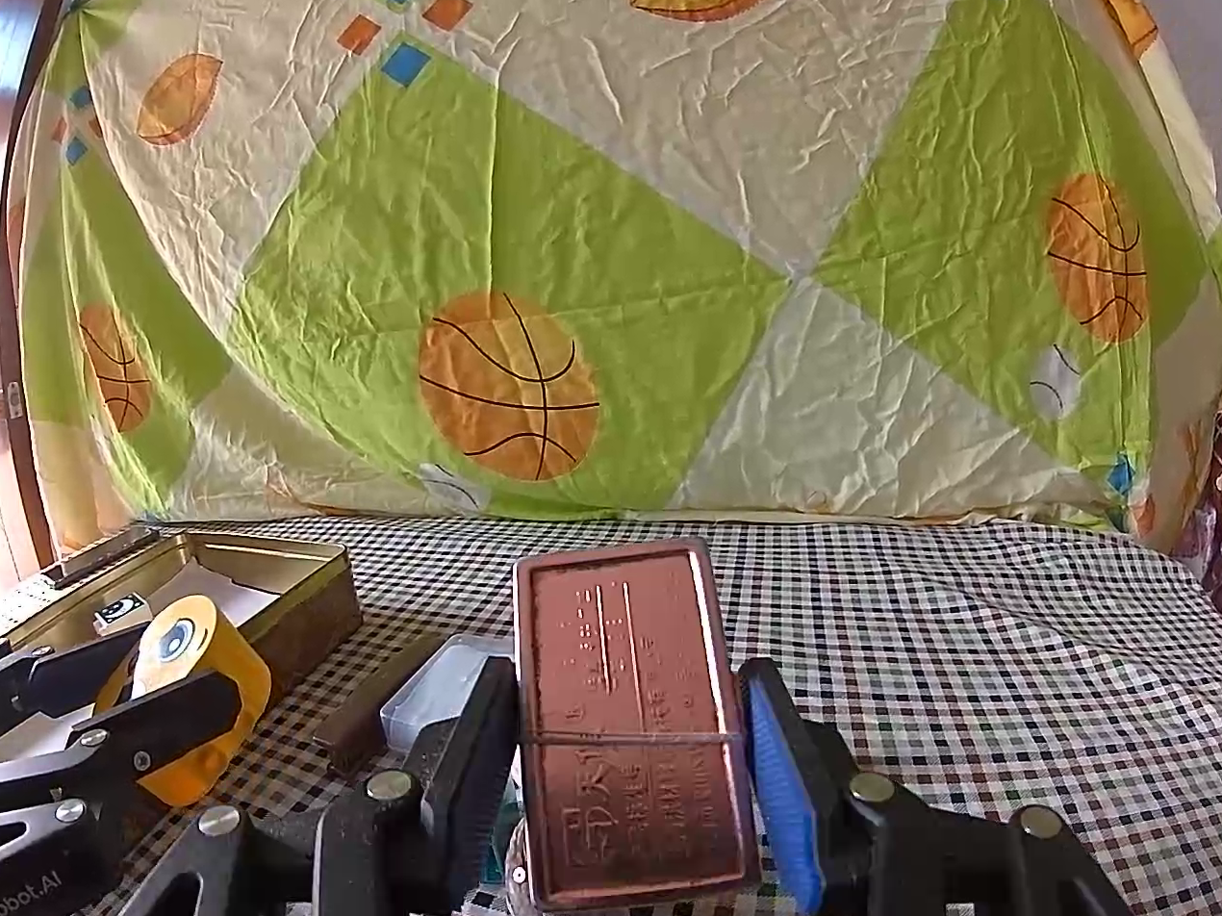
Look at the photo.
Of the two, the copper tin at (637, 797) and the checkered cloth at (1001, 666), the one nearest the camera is the copper tin.
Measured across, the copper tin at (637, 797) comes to 1.6 inches.
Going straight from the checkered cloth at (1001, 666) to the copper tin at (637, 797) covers 11.0 inches.
